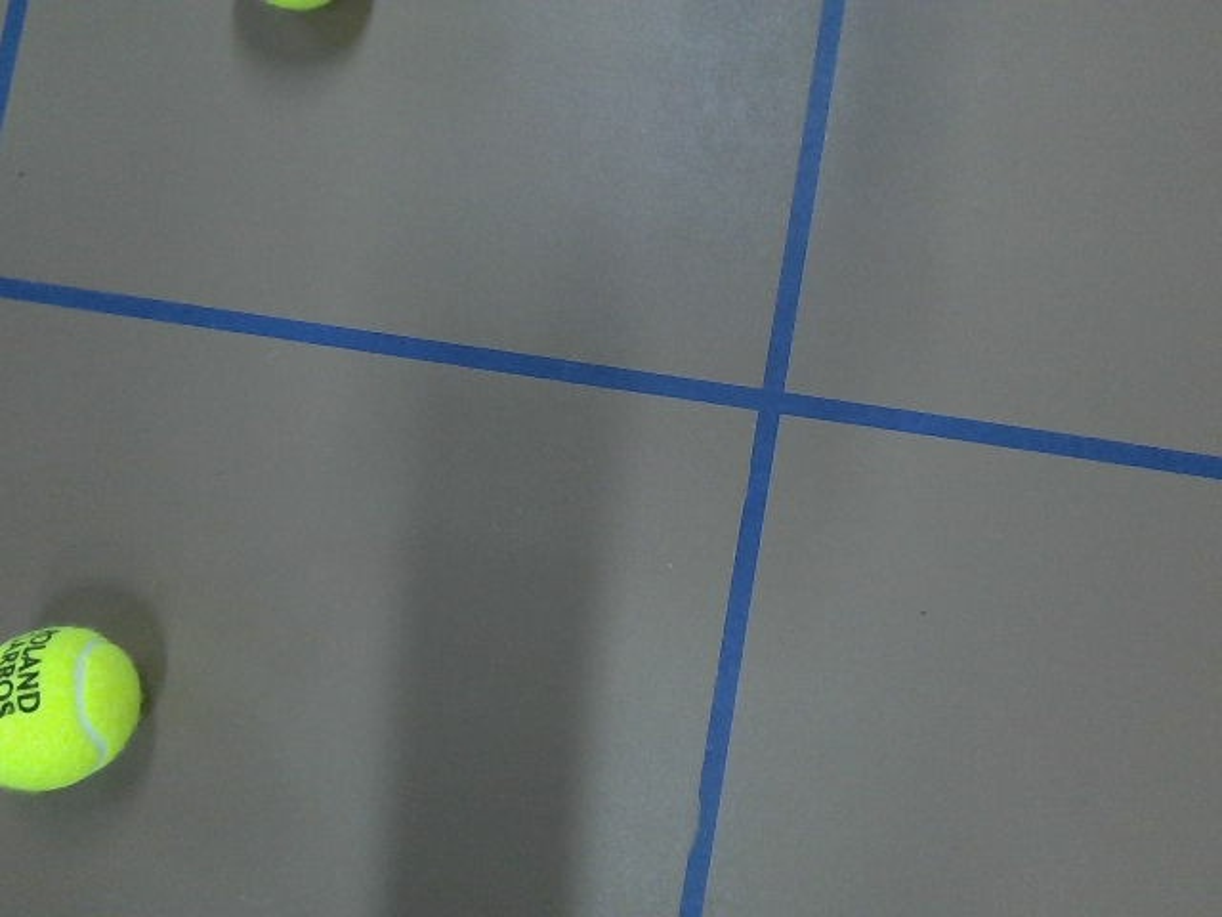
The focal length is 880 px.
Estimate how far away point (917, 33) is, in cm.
41.4
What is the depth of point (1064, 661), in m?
0.396
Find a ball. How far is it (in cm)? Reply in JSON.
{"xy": [69, 686], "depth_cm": 36.7}
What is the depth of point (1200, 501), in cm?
39.6
